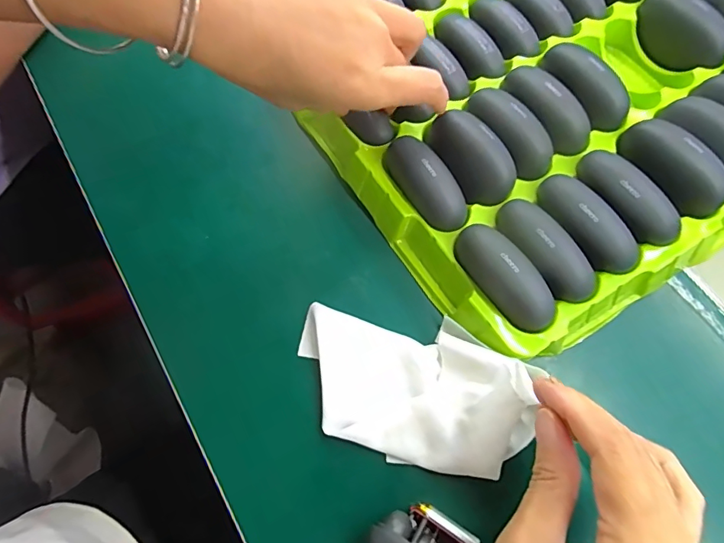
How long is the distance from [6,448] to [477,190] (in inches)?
35.45

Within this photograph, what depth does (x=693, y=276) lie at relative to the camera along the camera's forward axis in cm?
28.4

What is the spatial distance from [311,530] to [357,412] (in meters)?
0.07

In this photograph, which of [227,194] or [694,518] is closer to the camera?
[694,518]

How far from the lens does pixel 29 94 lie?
49.3cm

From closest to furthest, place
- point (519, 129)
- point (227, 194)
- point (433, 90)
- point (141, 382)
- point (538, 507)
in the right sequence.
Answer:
point (538, 507), point (433, 90), point (519, 129), point (227, 194), point (141, 382)

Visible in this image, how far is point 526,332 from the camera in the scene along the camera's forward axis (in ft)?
0.82

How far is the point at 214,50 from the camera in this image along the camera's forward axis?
20.7cm

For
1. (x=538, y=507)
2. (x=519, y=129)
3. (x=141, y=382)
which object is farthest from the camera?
(x=141, y=382)

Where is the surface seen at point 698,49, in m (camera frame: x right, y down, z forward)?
(0.227, -0.150, 0.312)

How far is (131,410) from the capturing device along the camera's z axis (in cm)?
78.6

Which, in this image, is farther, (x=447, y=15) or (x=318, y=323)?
(x=447, y=15)

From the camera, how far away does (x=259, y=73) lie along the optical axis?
21.7 cm

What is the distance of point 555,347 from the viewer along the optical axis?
0.887 feet

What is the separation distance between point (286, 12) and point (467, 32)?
0.553ft

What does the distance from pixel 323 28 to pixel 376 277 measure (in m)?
0.15

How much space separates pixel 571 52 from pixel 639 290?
15.4 cm

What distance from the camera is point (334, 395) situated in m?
0.27

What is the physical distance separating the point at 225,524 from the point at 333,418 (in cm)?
20.9

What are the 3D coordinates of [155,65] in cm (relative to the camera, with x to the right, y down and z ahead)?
(-16.1, -16.0, 36.5)

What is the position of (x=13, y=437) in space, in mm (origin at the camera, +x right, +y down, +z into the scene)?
(-578, 276, 776)

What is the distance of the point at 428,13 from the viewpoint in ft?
1.10
